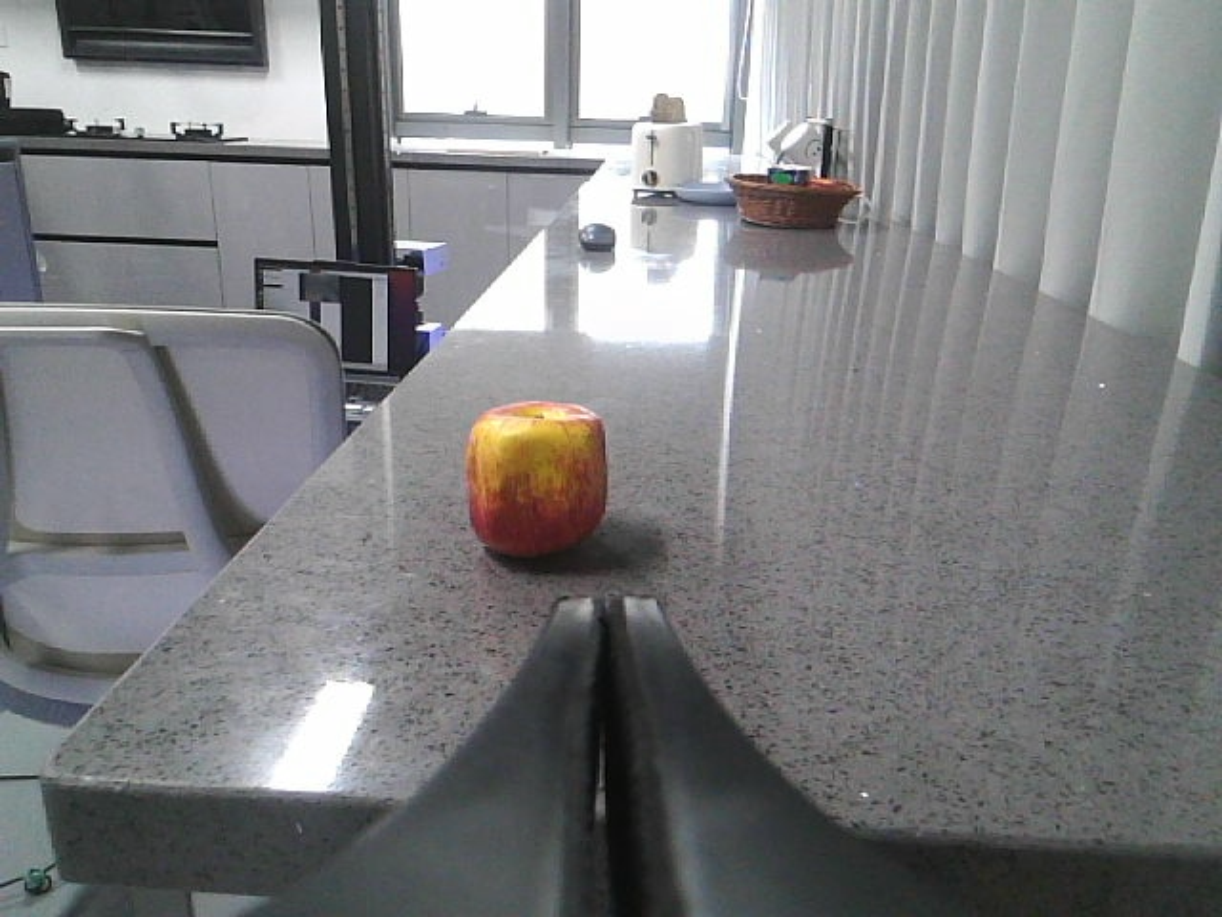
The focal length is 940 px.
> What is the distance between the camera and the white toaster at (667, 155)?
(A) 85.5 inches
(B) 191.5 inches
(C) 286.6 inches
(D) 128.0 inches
(A)
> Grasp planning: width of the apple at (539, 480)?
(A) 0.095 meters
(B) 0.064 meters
(B)
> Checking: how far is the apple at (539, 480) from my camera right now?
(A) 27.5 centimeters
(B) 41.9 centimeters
(B)
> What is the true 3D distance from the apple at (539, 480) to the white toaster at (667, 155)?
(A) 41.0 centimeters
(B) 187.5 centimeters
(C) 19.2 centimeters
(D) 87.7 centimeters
(B)
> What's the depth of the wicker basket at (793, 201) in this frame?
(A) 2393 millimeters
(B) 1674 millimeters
(B)
